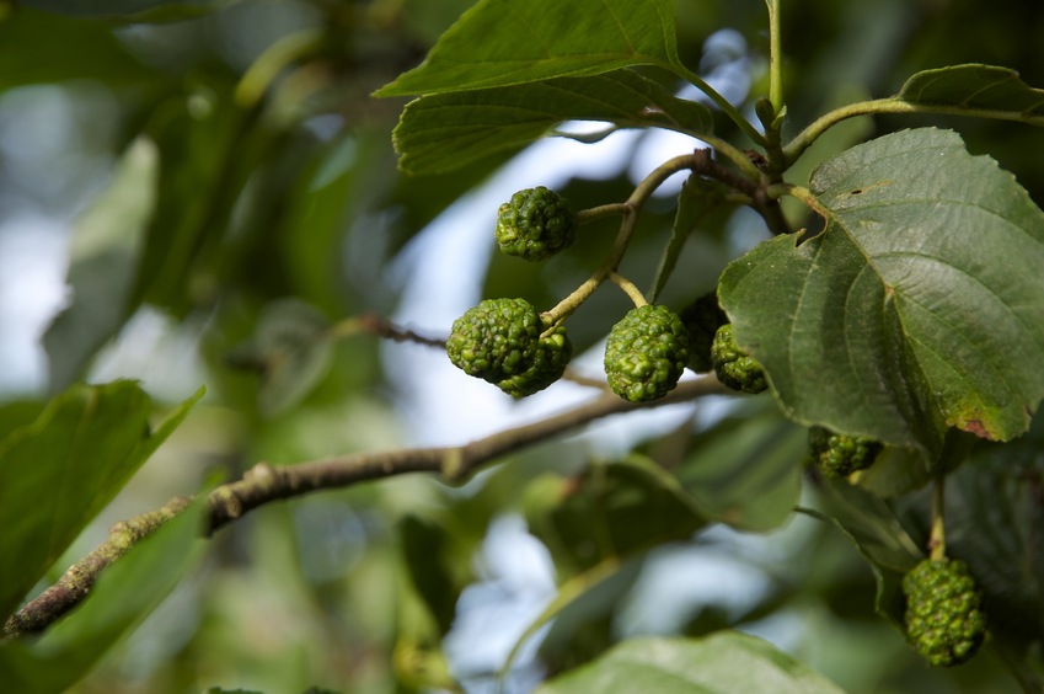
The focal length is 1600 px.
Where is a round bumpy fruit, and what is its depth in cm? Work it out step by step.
Position in the image: (943, 612)
Edges: (932, 560), (954, 663)
Size in the image = √((954 - 932)² + (663 - 560)²) = 105 px
Physical size ≈ 1.8 cm
Depth = focal length × physical size / size in the image = 1600 × 1.8 / 105 = 27.4 cm
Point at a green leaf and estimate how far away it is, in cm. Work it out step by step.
Position in the image: (533, 117)
Edges: (392, 134), (702, 105)
Size in the image = √((702 - 392)² + (134 - 105)²) = 311 px
Physical size ≈ 5.2 cm
Depth = focal length × physical size / size in the image = 1600 × 5.2 / 311 = 26.8 cm
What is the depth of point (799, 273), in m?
0.250
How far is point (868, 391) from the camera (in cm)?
23.9
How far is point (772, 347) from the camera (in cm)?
23.9
